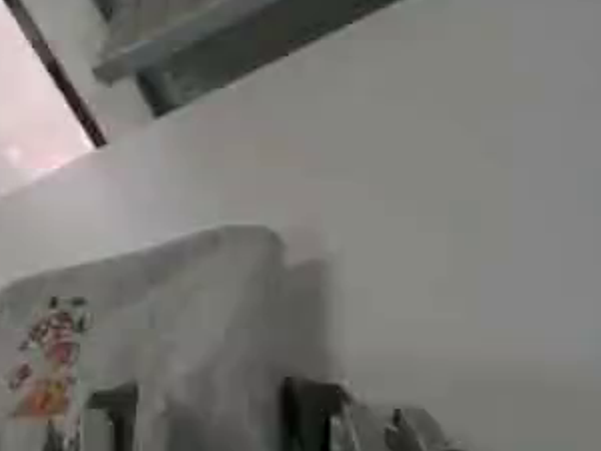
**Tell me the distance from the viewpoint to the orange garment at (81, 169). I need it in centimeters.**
I don't see an orange garment.

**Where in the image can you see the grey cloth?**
(53, 381)

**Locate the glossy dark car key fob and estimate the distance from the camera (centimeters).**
I can't tell, because I don't see any glossy dark car key fob.

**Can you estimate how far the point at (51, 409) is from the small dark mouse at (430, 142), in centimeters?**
This photo doesn't show any small dark mouse.

